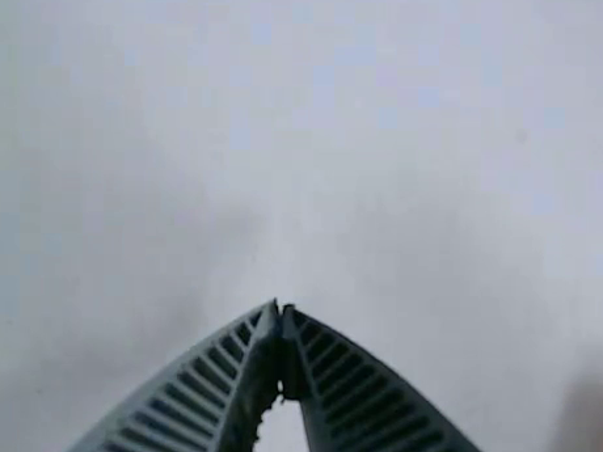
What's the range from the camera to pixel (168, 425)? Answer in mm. Pixel (168, 425) is at a depth of 94 millimeters.
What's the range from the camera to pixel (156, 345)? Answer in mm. Pixel (156, 345) is at a depth of 172 millimeters.
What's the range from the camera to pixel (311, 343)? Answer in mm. Pixel (311, 343) is at a depth of 115 millimeters.
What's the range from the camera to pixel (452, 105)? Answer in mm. Pixel (452, 105) is at a depth of 204 millimeters.
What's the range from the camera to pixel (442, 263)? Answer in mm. Pixel (442, 263) is at a depth of 187 millimeters.
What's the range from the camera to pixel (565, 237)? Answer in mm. Pixel (565, 237) is at a depth of 193 millimeters.
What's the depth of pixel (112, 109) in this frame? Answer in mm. The estimated depth of pixel (112, 109) from the camera is 189 millimeters.
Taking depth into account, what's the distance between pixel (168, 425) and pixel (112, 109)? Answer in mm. The distance of pixel (168, 425) from pixel (112, 109) is about 124 millimeters.
